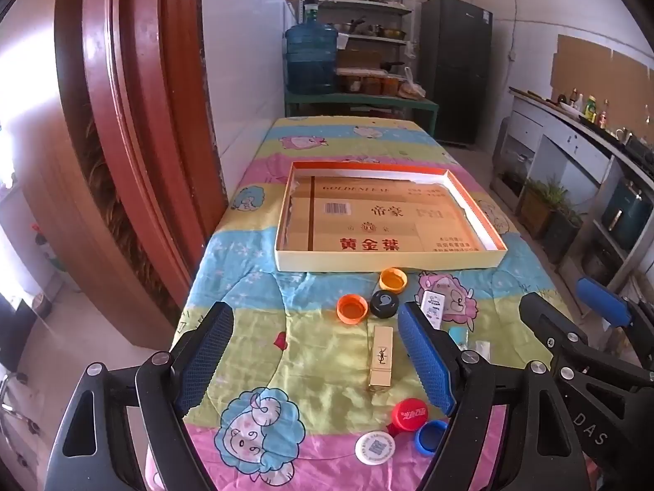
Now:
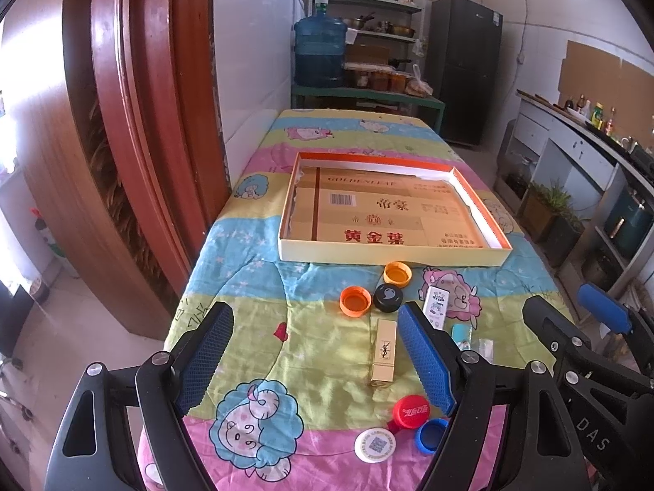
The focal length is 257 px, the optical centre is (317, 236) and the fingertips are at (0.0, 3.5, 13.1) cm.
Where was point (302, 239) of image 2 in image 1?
[298, 249]
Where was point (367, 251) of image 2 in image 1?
[362, 259]
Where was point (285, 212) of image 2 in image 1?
[281, 223]
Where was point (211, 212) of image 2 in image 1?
[209, 225]
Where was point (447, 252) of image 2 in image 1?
[442, 256]
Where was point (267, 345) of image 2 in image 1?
[267, 355]
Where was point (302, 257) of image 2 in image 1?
[299, 267]
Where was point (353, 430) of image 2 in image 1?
[353, 434]
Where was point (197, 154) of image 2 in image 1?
[193, 168]
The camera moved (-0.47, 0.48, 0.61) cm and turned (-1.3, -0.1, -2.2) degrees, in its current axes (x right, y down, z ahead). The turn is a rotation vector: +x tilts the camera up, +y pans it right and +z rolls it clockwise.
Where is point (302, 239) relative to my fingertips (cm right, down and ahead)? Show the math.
In image 1: (298, 249)
Lens distortion: small
Corrected for the turn = (298, 249) rotated by (1.3, 0.1, 2.2) degrees = (298, 242)
Shift in x = 298 - 302 = -4 px, too small to triangulate
Depth by eye: about 31.2 cm
Right of the camera = (x - centre x) * depth / focal length = (302 - 317) * 31.2 / 257 = -1.8 cm
Down from the camera = (y - centre y) * depth / focal length = (239 - 236) * 31.2 / 257 = 0.4 cm
From the fingertips = (right, down, depth) - fingertips = (-1.8, 0.4, 31.2) - (0.0, 3.5, 13.1) = (-1.8, -3.1, 18.1) cm
Between the fingers? no
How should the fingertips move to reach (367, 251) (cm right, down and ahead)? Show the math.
In image 1: (362, 259)
Lens distortion: small
Corrected for the turn = (362, 259) rotated by (1.3, 0.1, 2.2) degrees = (362, 255)
Shift in x = 362 - 367 = -5 px, too small to triangulate
Depth by eye: about 27.0 cm
Right of the camera = (x - centre x) * depth / focal length = (367 - 317) * 27.0 / 257 = 5.3 cm
Down from the camera = (y - centre y) * depth / focal length = (251 - 236) * 27.0 / 257 = 1.6 cm
From the fingertips = (right, down, depth) - fingertips = (5.3, 1.6, 27.0) - (0.0, 3.5, 13.1) = (5.3, -1.9, 13.9) cm
Between the fingers? no
